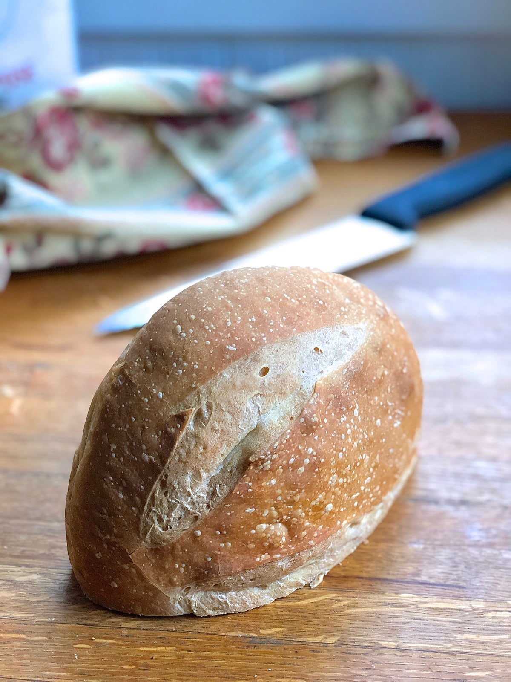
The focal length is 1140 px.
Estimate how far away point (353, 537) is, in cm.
53.1
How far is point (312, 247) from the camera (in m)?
0.71
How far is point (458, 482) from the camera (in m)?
0.58
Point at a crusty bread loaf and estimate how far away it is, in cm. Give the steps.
Pixel: (243, 445)
Edge pixels: (88, 595), (385, 305)
Span in pixels = √((385 − 88)² + (595 − 305)²) = 415 px
Actual span ≈ 18.0 cm
Distance from the camera = focal length × actual span ÷ span in pixels = 1140 × 18.0 ÷ 415 = 49.4 cm
